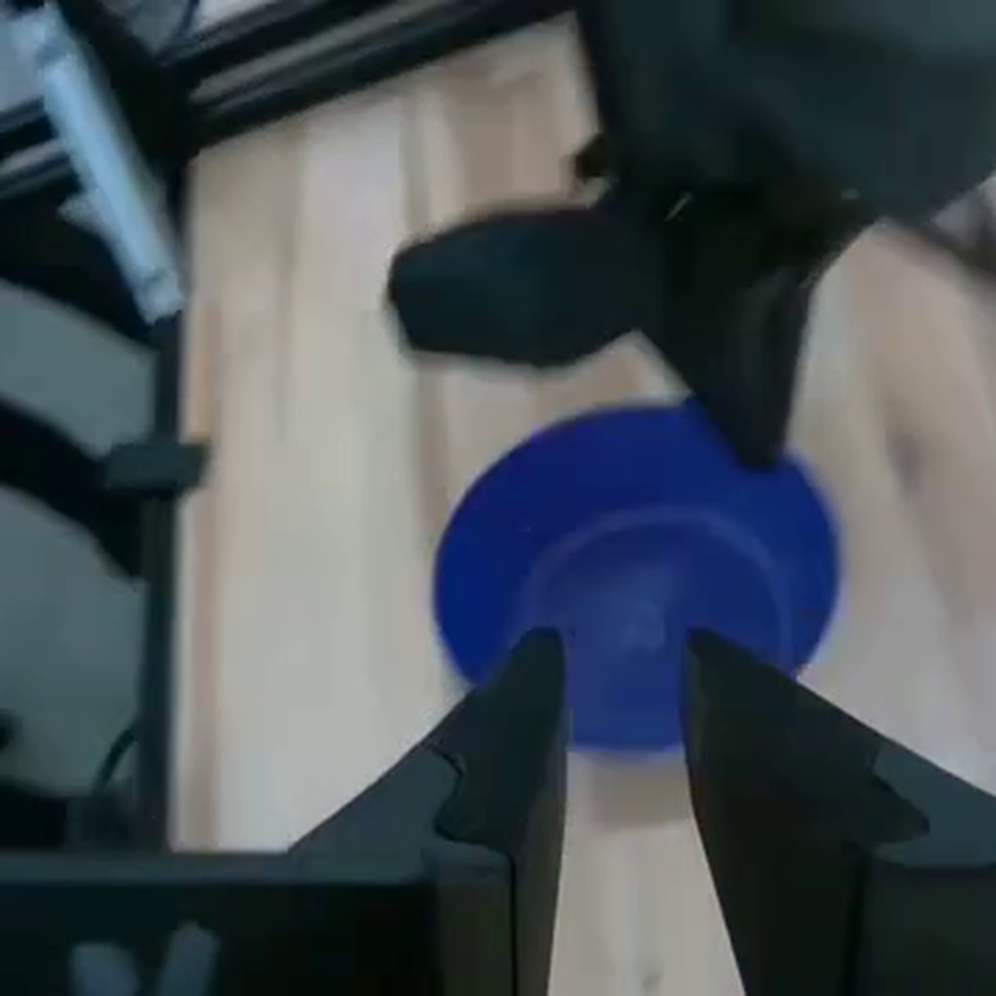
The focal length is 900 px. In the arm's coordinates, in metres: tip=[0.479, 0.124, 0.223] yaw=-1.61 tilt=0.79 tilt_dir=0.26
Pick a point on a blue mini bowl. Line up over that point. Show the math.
Blue mini bowl: at (626, 540)
Spot straight below the gripper: (759, 795)
Error right in the picture ≈ -0.033 m
Error up in the picture ≈ 0.079 m
Picture right, in the arm's axes = (cos(yaw), sin(yaw)) = (cos(-1.61), sin(-1.61)) = (-0.039, -0.999)
Picture up, in the arm's axes = (-sin(yaw), cos(yaw)) = (0.999, -0.039)
Move = error right · picture right + error up · picture up = -0.033 · (-0.039, -0.999) + 0.079 · (0.999, -0.039) = (0.080, 0.030) m
Target = tip + move = (0.479, 0.124) + (0.080, 0.030) = (0.559, 0.154) m
Distance to move = √(0.080² + 0.030²) = 0.085 m
Lined up already (within 0.02 m)? 0.085 ≥ 0.02, so no
